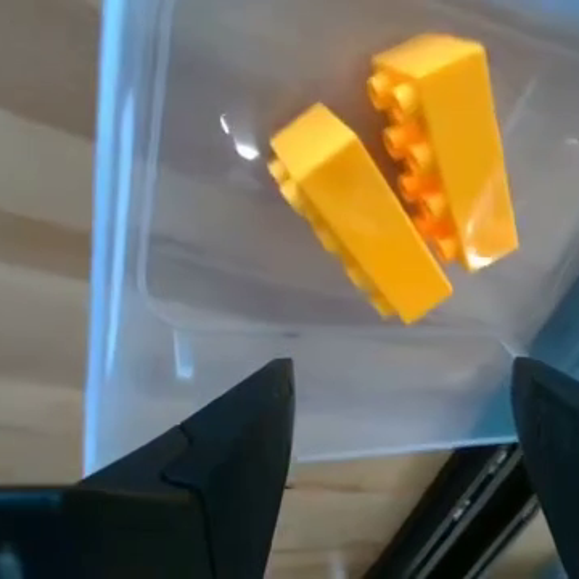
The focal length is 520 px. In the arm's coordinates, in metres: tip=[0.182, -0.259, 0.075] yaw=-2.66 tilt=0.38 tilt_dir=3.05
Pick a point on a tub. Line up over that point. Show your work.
Tub: pixel (132, 242)
Going straight down, the gripper lands at: (337, 264)
Offset right in the picture ≈ -0.056 m
Offset up in the picture ≈ 0.002 m
Picture right, in the arm's axes = (cos(yaw), sin(yaw)) = (cos(-2.66), sin(-2.66)) = (-0.886, -0.463)
Picture up, in the arm's axes = (-sin(yaw), cos(yaw)) = (0.463, -0.886)
Move = offset right · picture right + offset up · picture up = -0.056 · (-0.886, -0.463) + 0.002 · (0.463, -0.886) = (0.051, 0.024) m
Target = tip + move = (0.182, -0.259) + (0.051, 0.024) = (0.233, -0.235) m
Distance to move = √(0.051² + 0.024²) = 0.056 m
Lined up to begin with (within 0.02 m)? 0.056 ≥ 0.02, so no
